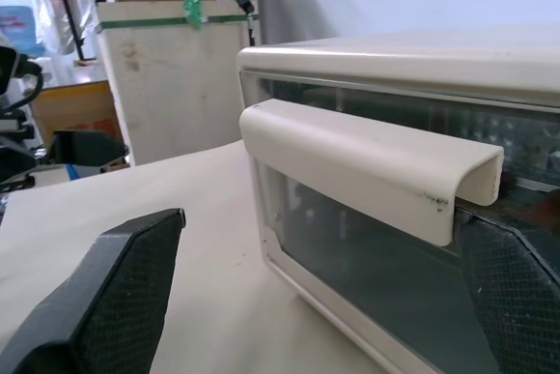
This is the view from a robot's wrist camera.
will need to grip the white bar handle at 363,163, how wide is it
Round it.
roughly 3 centimetres
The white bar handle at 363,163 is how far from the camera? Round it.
Depth: 12 centimetres.
